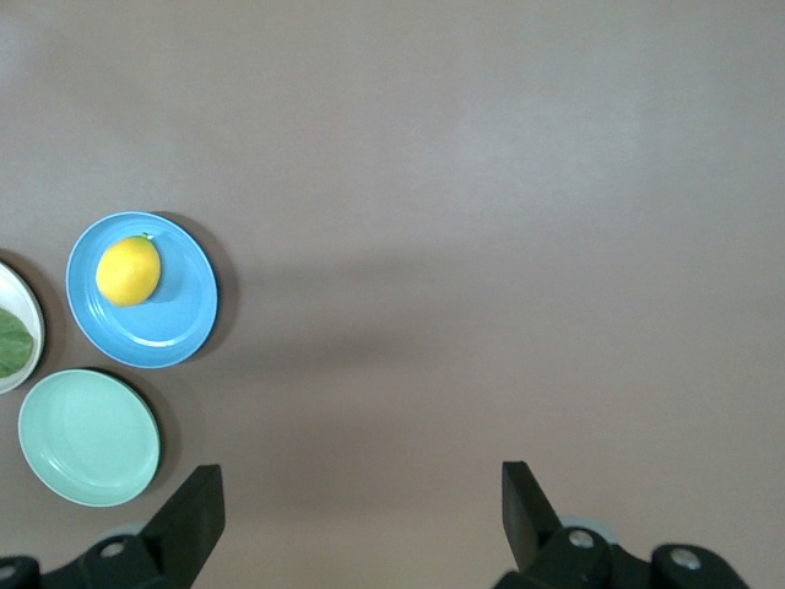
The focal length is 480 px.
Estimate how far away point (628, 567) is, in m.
0.102
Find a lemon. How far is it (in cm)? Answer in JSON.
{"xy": [128, 270], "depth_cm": 54.3}
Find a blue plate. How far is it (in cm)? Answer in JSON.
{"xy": [172, 322], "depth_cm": 59.7}
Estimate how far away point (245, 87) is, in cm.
54.6
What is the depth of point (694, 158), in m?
0.507
